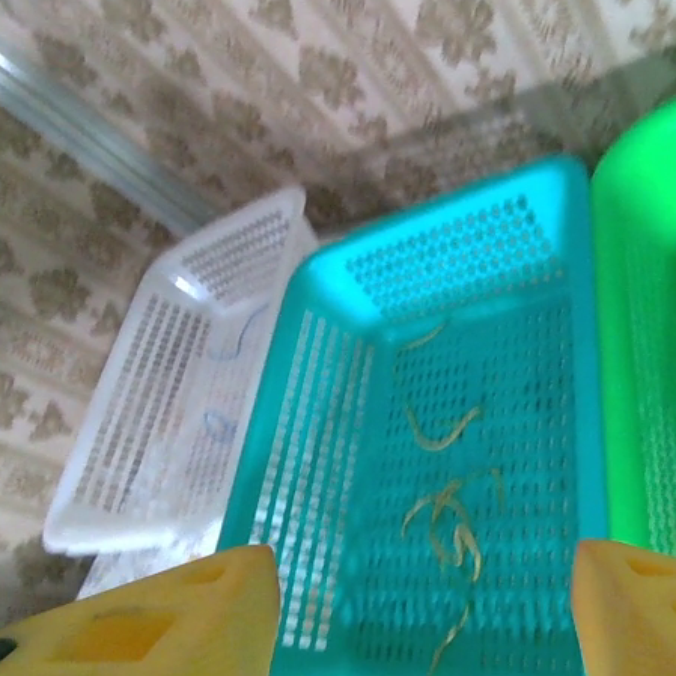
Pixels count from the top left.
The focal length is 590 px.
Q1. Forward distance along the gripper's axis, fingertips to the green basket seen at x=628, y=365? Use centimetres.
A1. 20.0 cm

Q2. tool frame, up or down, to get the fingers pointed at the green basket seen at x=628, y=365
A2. down

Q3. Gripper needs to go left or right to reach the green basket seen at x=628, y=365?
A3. right

